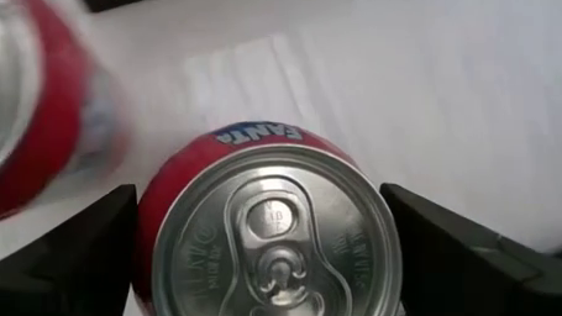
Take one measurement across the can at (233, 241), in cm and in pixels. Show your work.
Real span ≈ 5.5 cm
Edge pixels: (137, 241), (398, 241)
Span in the image = 398 - 137 = 261 px
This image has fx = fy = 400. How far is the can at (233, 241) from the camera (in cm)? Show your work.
Depth = focal length · real span / span in the image = 400 · 5.5 / 261 = 8.4 cm
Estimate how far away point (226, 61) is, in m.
0.198
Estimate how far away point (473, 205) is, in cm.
21.2
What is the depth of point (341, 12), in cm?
20.6
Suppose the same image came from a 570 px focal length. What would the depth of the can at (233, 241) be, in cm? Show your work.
Depth = focal length · real span / span in the image = 570 · 5.5 / 261 = 12.0 cm
